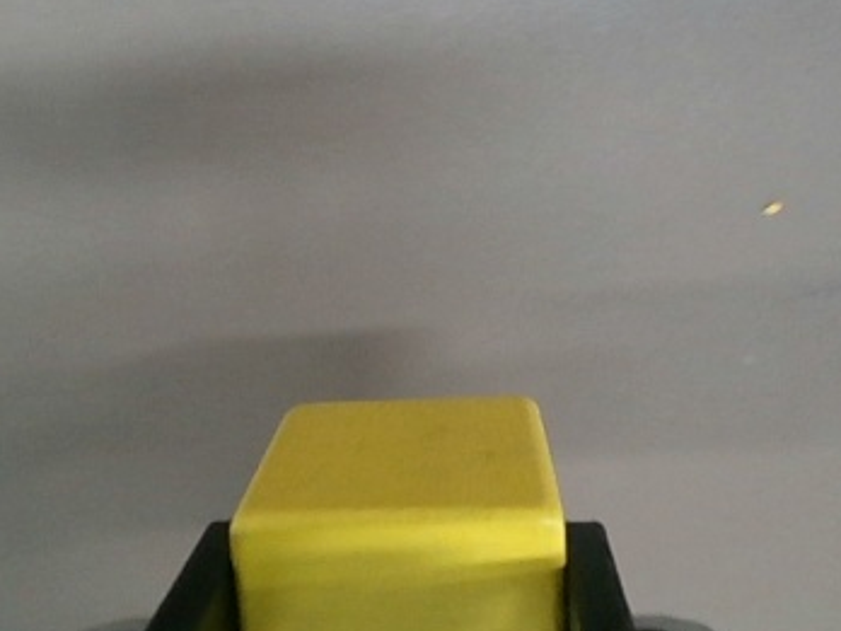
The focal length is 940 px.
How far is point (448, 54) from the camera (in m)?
0.235
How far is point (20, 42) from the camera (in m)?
0.228
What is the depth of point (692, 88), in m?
0.240
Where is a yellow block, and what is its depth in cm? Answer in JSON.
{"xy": [399, 525], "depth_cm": 13.1}
